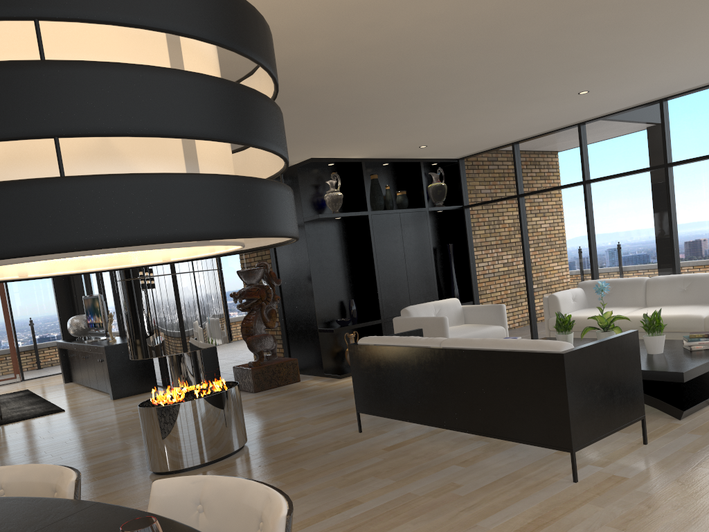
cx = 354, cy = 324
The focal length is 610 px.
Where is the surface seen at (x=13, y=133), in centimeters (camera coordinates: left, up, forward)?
(29, 16, 51)

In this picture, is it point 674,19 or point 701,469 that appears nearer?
point 701,469

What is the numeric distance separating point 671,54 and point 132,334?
4764mm

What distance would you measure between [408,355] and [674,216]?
13.4 feet

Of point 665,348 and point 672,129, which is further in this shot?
point 672,129

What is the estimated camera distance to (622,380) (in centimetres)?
377

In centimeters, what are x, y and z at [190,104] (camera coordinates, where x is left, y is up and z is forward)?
(16, 21, 59)

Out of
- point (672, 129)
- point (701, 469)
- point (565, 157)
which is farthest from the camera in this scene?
point (565, 157)

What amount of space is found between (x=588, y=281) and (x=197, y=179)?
24.1ft

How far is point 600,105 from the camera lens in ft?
21.4

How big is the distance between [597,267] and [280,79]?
4.87 m

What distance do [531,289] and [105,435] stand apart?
18.4 ft

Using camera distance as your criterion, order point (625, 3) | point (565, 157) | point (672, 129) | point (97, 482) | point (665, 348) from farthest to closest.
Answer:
point (565, 157)
point (672, 129)
point (665, 348)
point (97, 482)
point (625, 3)

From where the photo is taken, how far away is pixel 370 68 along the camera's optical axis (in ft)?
14.1

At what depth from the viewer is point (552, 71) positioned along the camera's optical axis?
4961 millimetres

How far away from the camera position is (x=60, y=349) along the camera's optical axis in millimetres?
10519

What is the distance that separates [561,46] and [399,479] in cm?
323

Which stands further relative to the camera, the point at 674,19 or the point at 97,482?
the point at 97,482

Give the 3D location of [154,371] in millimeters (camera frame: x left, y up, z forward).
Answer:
(2803, -660, 8577)

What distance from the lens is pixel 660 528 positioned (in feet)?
9.27

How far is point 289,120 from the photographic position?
5463mm

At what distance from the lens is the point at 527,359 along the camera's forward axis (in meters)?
3.60

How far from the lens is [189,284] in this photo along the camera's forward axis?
15.1ft
